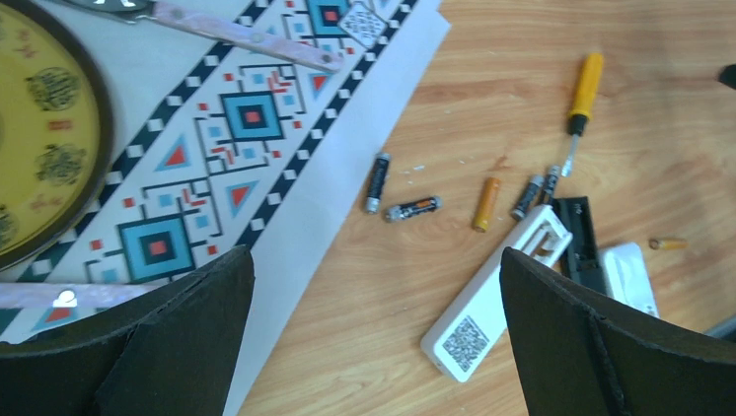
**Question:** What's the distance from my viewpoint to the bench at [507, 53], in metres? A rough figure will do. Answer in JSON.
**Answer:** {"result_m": 0.36}

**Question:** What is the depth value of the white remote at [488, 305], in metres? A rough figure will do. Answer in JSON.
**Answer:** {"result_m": 0.29}

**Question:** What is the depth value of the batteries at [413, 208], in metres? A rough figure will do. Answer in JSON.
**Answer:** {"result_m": 0.29}

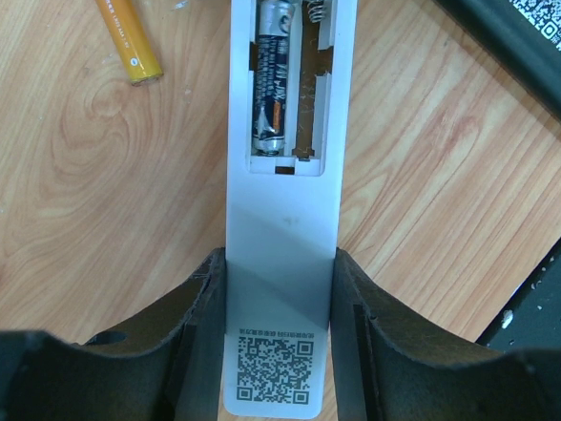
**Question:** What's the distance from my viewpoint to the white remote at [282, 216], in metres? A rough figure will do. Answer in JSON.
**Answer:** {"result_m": 0.13}

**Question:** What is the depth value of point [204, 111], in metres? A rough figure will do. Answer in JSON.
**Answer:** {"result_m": 0.14}

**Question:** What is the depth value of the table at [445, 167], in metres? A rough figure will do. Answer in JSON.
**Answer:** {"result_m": 0.15}

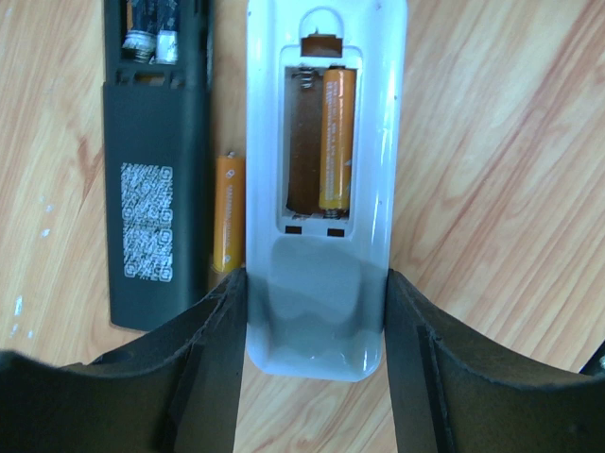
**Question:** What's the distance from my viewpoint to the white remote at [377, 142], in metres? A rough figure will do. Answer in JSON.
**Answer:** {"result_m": 0.12}

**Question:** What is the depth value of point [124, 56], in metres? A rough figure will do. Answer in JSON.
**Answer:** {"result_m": 0.14}

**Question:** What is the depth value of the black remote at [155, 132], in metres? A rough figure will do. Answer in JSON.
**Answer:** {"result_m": 0.14}

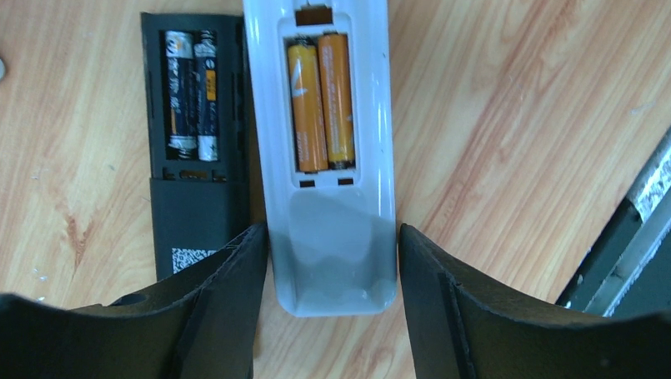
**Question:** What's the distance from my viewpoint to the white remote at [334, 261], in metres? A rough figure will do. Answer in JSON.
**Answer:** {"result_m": 0.13}

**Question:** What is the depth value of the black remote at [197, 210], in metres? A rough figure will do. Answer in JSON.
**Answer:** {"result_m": 0.14}

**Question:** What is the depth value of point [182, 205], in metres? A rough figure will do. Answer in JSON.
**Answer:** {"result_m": 0.14}

